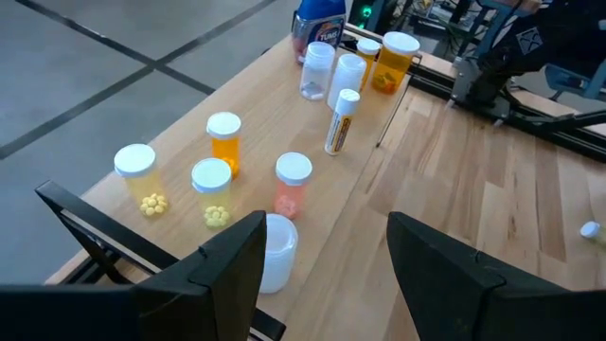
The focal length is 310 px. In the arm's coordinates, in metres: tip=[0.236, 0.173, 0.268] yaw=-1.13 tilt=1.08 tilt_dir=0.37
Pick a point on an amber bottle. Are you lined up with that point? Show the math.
Amber bottle: at (390, 62)
Where the gripper would land if lowered straight down: below the image
Gap right in the image: about 0.109 m
Gap up in the image: about 0.300 m
Image right, in the arm's axes = (cos(yaw), sin(yaw)) = (cos(-1.13), sin(-1.13)) = (0.427, -0.904)
Image up, in the arm's axes = (-sin(yaw), cos(yaw)) = (0.904, 0.427)
Move = gap right * image right + gap up * image up = 0.109 * (0.427, -0.904) + 0.300 * (0.904, 0.427) = (0.318, 0.030) m
New position = tip + move = (0.236, 0.173) + (0.318, 0.030) = (0.554, 0.203) m
Length of the move = sqrt(0.318^2 + 0.030^2) = 0.319 m
Lined up (within 0.02 m)? 0.319 >= 0.02, so no
